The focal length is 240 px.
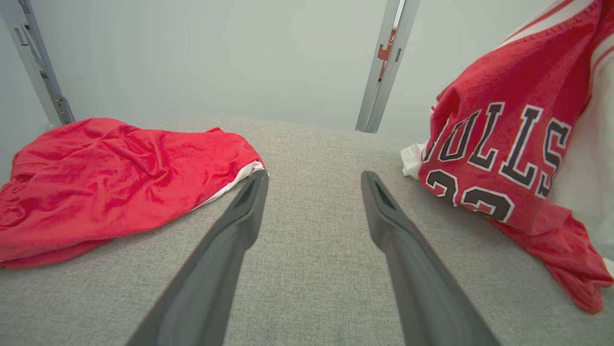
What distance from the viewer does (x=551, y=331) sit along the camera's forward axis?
0.178m

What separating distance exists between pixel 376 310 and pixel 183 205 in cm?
19.4

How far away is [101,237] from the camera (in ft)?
0.595

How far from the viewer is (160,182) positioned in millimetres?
251

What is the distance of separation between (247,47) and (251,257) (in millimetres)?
613

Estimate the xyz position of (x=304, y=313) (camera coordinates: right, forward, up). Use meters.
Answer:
(-0.002, 0.172, -0.110)

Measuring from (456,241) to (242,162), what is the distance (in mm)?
244

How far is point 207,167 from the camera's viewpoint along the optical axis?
280mm

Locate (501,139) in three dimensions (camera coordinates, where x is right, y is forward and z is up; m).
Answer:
(0.192, 0.226, 0.026)

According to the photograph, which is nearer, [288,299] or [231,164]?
[288,299]

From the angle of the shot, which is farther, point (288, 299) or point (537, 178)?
point (537, 178)

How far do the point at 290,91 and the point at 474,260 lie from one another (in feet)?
2.033

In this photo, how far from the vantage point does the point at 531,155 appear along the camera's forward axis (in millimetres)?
216

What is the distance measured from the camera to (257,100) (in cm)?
72.7

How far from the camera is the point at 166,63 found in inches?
26.36

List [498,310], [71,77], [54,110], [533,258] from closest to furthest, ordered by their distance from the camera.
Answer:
[498,310] → [533,258] → [54,110] → [71,77]

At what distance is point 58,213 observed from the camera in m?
0.185

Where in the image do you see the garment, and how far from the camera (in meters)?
[503, 144], 0.226 meters
